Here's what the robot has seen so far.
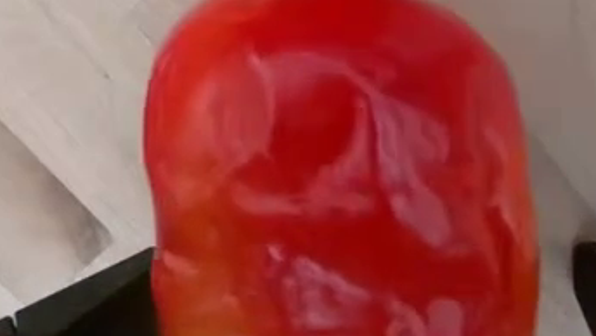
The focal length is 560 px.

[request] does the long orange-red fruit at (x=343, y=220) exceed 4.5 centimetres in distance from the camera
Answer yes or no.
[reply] yes
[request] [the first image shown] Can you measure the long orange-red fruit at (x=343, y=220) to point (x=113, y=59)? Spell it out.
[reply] seven centimetres
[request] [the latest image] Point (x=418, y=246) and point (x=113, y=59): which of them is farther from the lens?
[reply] point (x=113, y=59)
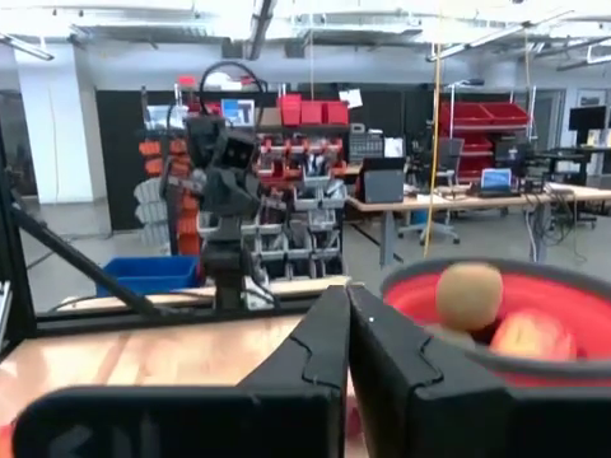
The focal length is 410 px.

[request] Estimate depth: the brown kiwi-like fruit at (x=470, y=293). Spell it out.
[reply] thirty-one centimetres
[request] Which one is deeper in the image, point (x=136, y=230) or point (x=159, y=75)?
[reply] point (x=159, y=75)
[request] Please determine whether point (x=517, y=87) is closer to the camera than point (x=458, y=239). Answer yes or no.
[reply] no
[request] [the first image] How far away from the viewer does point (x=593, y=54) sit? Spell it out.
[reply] nine centimetres
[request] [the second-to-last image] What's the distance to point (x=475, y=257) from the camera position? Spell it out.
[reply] seven centimetres
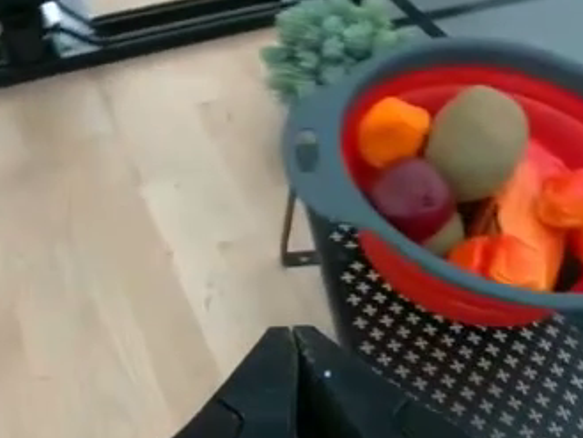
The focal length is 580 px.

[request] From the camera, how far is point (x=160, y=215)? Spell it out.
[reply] fifty-five centimetres
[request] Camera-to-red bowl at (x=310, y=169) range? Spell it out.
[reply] thirty centimetres
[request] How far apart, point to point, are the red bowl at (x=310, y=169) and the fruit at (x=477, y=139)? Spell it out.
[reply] nine centimetres
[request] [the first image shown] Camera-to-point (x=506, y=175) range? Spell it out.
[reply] eight centimetres
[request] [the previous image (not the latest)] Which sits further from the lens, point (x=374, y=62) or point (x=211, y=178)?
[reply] point (x=374, y=62)
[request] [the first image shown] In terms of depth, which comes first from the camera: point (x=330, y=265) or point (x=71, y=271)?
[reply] point (x=330, y=265)
